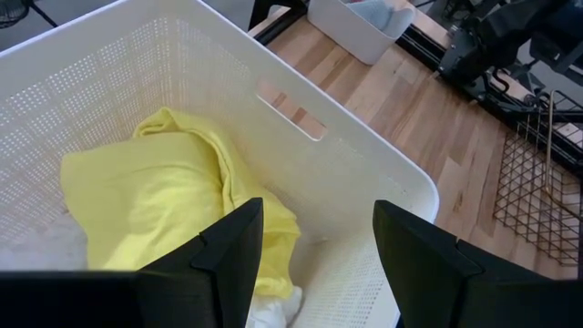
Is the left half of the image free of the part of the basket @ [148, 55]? no
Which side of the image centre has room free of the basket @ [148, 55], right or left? right
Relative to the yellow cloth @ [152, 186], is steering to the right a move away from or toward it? away from
